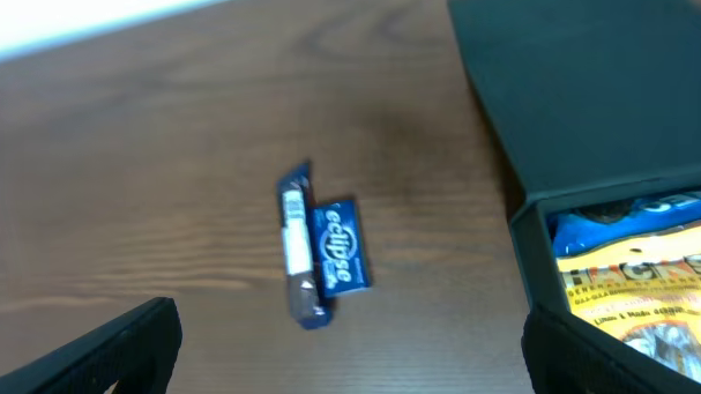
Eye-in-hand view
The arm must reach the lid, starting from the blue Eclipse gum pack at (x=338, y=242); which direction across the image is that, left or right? right
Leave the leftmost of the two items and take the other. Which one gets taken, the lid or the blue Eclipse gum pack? the lid
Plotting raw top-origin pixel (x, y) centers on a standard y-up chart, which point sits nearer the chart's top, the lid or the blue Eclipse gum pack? the blue Eclipse gum pack
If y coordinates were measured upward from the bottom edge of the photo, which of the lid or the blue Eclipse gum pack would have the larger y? the lid
